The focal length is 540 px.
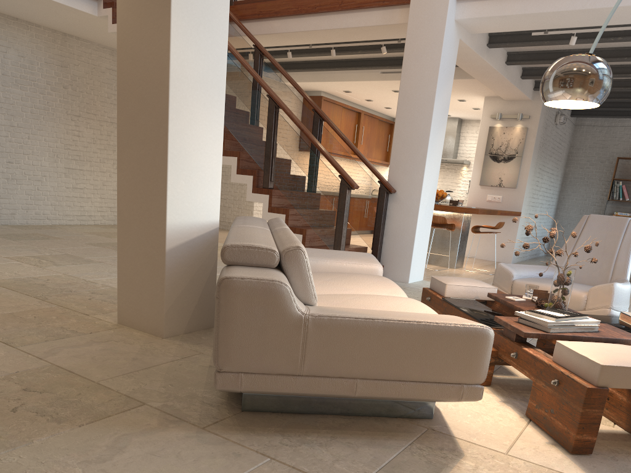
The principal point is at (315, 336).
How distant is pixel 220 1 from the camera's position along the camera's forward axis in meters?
3.10

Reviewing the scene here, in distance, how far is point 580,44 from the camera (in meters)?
6.79

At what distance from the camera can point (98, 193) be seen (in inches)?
362

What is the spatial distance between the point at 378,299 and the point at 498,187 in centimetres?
772

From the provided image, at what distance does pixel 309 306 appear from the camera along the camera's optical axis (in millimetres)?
2262

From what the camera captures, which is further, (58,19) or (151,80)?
(58,19)

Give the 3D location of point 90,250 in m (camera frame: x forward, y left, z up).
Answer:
(6.41, 2.69, 1.02)

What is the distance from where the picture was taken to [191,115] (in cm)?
311

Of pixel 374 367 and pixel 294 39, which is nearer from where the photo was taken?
pixel 374 367

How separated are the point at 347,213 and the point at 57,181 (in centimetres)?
545

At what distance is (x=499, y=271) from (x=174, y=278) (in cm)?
273

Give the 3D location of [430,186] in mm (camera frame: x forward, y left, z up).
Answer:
(6256, -1338, 1751)

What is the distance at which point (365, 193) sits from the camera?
641cm

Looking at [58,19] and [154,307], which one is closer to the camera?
[154,307]

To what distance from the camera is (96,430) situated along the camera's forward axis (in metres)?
2.09

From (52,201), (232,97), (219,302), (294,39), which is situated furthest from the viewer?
(52,201)

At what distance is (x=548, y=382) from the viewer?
8.14 feet

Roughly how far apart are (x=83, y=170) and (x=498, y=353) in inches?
320

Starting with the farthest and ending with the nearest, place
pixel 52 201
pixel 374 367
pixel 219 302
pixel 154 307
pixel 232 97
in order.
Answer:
pixel 52 201
pixel 232 97
pixel 154 307
pixel 374 367
pixel 219 302

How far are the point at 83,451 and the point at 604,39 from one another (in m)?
6.92

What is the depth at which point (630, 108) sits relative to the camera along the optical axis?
9.74 meters

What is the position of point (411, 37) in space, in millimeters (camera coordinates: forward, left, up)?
(5858, -1045, 3259)

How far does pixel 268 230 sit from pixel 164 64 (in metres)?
1.04
